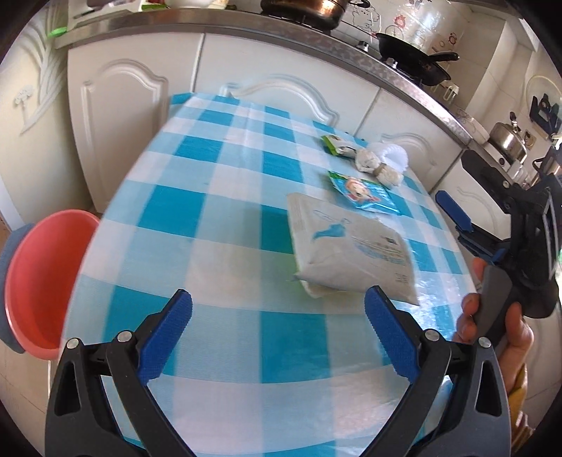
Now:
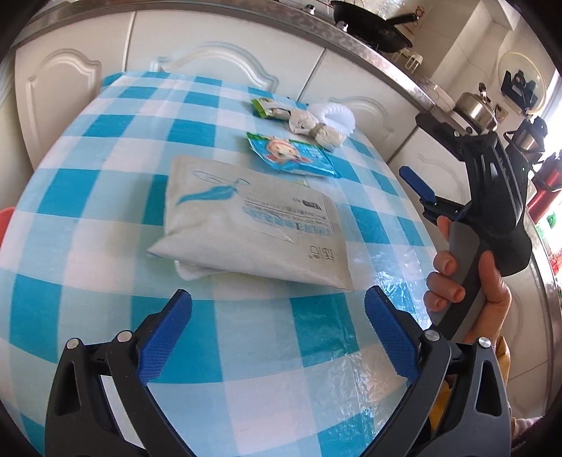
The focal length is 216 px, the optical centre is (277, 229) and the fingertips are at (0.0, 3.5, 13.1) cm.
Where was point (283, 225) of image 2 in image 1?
[378, 257]
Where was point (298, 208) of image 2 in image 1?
[384, 244]
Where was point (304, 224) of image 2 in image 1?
[389, 256]
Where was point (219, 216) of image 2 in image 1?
[344, 250]
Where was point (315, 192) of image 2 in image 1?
[391, 230]
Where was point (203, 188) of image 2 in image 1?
[325, 226]
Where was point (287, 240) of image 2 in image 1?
[383, 269]
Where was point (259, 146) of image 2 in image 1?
[340, 185]
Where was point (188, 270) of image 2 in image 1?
[314, 290]
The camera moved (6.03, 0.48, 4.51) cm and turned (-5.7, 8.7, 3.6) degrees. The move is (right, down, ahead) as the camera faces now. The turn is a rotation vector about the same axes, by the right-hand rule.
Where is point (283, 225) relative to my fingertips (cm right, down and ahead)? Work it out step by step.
Same point in image 1: (378, 257)
Lens distortion: too large to triangulate
Depth by eye ≈ 14.9 cm
Right of the camera = (x − centre x) × depth ÷ focal length = (283 − 277) × 14.9 ÷ 216 = 0.4 cm
Down from the camera = (y − centre y) × depth ÷ focal length = (225 − 229) × 14.9 ÷ 216 = -0.3 cm
From the fingertips = (right, down, depth) − fingertips = (0.4, -0.3, 14.9) − (0.0, 3.5, 13.1) = (0.4, -3.8, 1.8) cm
Would the fingertips close on that exact spot? no
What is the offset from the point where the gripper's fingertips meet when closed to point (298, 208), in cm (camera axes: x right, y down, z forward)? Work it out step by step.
Same point in image 1: (384, 244)
Lens distortion: too large to triangulate
Depth by eye ≈ 16.7 cm
Right of the camera = (x − centre x) × depth ÷ focal length = (298 − 277) × 16.7 ÷ 216 = 1.6 cm
Down from the camera = (y − centre y) × depth ÷ focal length = (208 − 229) × 16.7 ÷ 216 = -1.6 cm
From the fingertips = (right, down, depth) − fingertips = (1.6, -1.6, 16.7) − (0.0, 3.5, 13.1) = (1.6, -5.1, 3.6) cm
Would the fingertips close on that exact spot? no
